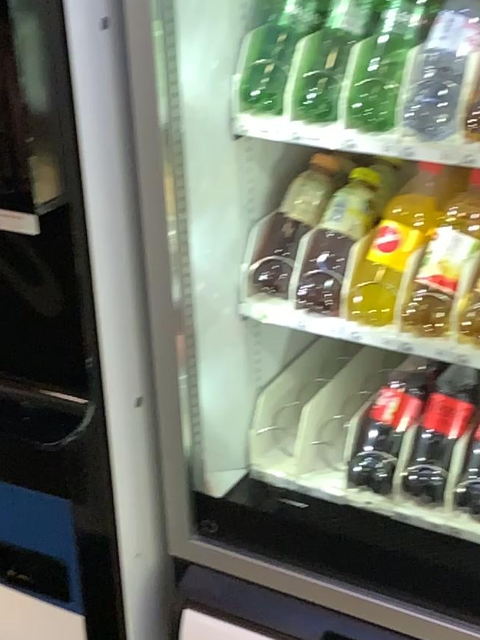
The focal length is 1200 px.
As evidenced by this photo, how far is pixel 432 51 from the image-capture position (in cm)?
147

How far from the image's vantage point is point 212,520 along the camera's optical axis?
1676 mm

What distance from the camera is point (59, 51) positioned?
1368mm

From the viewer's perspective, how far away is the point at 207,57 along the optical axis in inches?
60.4

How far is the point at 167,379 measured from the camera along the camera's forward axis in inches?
64.4

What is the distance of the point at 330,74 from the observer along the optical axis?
1525 mm

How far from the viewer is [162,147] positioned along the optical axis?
149cm

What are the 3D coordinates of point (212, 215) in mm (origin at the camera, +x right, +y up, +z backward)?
(-37, 142, -1629)

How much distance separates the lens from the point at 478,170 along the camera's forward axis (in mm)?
1576

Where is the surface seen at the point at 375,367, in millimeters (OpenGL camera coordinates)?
(219, -76, -1926)

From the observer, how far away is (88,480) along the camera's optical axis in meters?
1.55

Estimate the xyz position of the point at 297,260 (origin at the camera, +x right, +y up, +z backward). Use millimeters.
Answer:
(79, 83, -1663)
